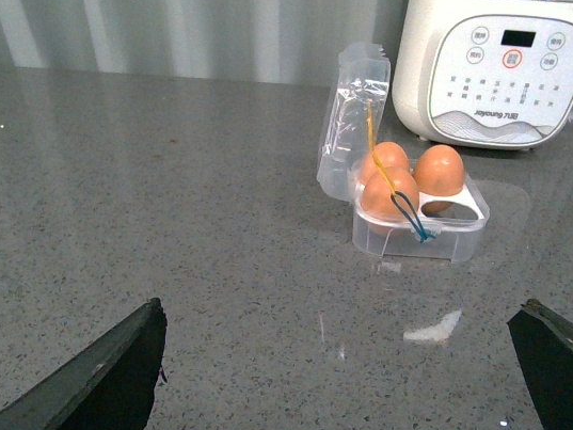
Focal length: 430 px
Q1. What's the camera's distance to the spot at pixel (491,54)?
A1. Around 43.1 centimetres.

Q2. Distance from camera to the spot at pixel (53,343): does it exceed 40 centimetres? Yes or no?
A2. No

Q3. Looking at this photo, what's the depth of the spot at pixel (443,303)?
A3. Its depth is about 28.0 centimetres.

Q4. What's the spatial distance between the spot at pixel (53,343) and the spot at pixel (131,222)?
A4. About 12.9 centimetres.

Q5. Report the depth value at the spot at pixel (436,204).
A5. Its depth is about 33.4 centimetres.

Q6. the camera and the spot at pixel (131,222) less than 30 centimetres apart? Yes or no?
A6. No

